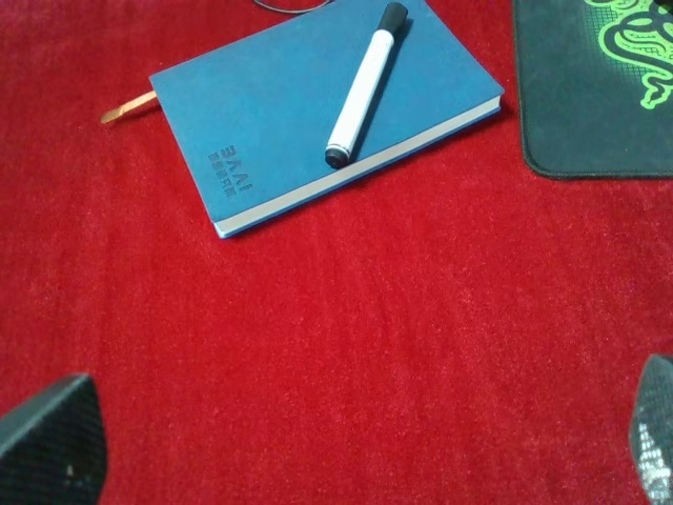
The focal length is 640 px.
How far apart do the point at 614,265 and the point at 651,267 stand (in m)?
0.021

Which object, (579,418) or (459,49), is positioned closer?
(579,418)

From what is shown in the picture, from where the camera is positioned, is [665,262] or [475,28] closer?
[665,262]

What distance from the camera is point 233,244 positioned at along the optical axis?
1.439 feet

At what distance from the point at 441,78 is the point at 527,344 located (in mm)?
196

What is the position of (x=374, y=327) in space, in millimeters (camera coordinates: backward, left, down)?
(-393, -25, 49)

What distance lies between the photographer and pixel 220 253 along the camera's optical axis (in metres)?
0.436

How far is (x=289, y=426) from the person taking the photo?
36.4 cm

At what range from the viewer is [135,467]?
362mm

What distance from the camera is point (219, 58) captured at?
48.8cm

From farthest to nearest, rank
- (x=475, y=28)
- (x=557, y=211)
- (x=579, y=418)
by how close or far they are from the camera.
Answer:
(x=475, y=28), (x=557, y=211), (x=579, y=418)

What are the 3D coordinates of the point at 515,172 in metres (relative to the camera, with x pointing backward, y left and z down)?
(-0.444, -0.125, -0.052)

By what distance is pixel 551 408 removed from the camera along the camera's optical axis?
0.351 meters

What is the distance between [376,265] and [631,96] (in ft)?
0.718

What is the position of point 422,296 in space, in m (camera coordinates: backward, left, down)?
(-0.401, -0.055, 0.030)

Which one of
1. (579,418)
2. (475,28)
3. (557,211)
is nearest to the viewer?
(579,418)

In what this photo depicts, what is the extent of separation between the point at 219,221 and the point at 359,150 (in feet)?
0.342

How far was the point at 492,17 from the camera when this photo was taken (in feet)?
1.680

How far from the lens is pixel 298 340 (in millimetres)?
395

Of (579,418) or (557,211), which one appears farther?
(557,211)

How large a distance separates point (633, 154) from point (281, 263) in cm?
24.8

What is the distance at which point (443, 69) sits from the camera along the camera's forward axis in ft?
1.499

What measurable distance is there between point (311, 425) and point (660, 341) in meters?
0.203
